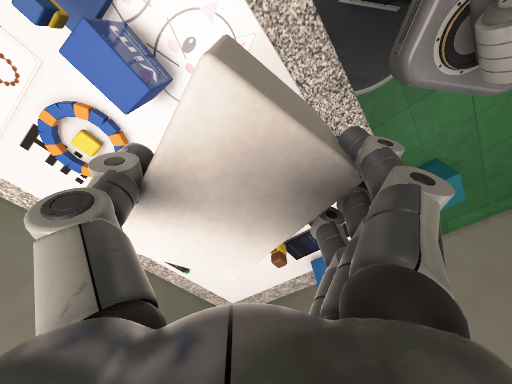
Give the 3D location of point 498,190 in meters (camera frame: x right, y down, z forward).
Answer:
(1.966, -0.012, 1.660)

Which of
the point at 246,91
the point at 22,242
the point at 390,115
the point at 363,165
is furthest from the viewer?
the point at 22,242

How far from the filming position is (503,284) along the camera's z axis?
1.537 metres

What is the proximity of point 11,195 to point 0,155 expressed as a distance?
0.176 m

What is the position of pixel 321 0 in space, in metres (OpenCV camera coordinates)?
(0.247, -0.722, 0.772)

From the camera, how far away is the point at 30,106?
0.524m

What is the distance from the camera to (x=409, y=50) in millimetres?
419

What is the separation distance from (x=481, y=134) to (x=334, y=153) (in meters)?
1.966

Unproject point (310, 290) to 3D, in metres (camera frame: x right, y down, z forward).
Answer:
(0.655, 1.183, 2.460)

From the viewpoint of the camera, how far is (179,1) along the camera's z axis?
1.348 ft

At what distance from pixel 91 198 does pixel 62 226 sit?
0.051 ft

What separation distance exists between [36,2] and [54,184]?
1.854ft

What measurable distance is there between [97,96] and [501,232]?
280.8cm

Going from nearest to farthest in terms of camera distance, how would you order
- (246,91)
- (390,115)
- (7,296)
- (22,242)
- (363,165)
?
(246,91) < (363,165) < (390,115) < (7,296) < (22,242)

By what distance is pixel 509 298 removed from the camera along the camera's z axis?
4.847 feet

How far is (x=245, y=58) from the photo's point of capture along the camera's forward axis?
5.50 inches

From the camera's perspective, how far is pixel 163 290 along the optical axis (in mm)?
2287

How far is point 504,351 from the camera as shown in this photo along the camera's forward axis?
53.20 inches

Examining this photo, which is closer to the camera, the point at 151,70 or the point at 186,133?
the point at 186,133

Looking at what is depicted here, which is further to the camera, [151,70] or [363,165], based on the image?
[151,70]

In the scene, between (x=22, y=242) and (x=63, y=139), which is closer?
(x=63, y=139)

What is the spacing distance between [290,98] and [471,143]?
6.393 feet

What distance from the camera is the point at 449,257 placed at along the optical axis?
183.6 cm
